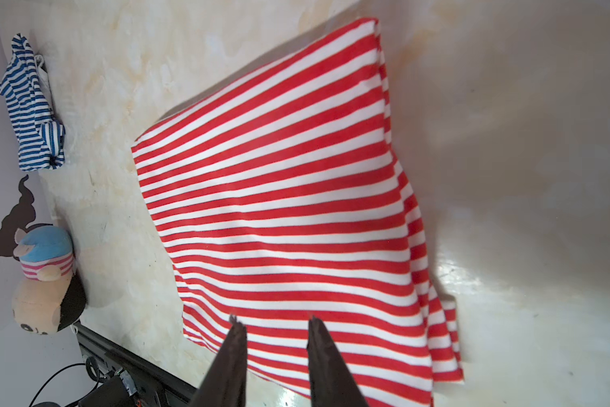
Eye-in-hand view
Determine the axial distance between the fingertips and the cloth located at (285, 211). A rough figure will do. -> 6 cm
